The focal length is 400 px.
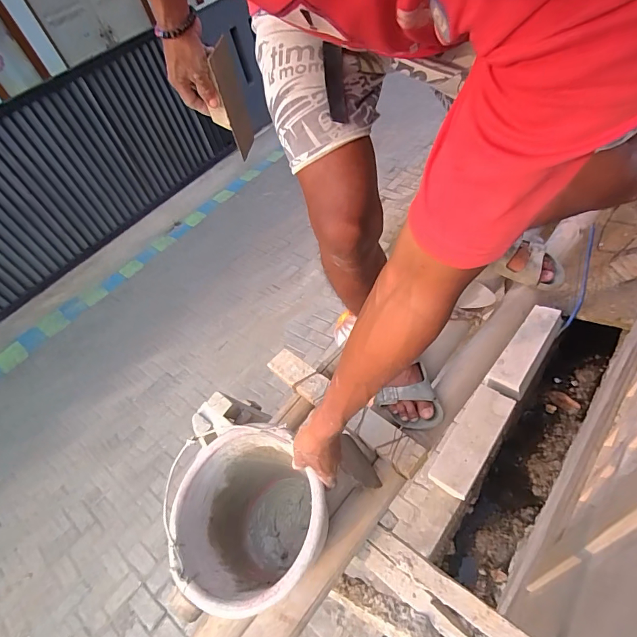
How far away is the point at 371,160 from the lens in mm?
479

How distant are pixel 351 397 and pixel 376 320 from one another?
4.10 inches

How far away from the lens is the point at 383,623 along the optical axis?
26.21 inches

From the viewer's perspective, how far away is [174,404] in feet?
8.46

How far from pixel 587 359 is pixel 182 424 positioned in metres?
2.46

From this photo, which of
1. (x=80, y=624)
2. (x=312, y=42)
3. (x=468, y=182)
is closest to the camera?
(x=468, y=182)

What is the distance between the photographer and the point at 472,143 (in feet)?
0.82

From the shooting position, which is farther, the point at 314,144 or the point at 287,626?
the point at 287,626

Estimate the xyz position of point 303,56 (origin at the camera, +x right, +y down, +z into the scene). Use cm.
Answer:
(-1.7, -29.0, 44.3)

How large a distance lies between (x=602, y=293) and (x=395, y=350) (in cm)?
240.5

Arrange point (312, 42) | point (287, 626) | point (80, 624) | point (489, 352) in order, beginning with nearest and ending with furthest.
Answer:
point (312, 42) → point (287, 626) → point (489, 352) → point (80, 624)

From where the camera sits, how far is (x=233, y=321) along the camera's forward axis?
2.87 meters

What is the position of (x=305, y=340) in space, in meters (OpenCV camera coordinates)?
(-0.088, 0.146, 2.662)

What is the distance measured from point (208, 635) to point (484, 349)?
707 millimetres

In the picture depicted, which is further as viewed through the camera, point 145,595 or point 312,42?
point 145,595

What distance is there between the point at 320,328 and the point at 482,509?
1.39 metres

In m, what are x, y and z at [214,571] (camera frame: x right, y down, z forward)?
(-0.152, 0.369, 0.584)

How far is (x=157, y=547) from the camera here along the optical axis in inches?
80.45

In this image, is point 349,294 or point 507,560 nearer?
point 349,294

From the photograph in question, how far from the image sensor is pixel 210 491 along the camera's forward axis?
0.66 m

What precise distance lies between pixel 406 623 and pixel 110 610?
6.309ft

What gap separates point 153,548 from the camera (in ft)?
6.70

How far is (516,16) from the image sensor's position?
19.0cm
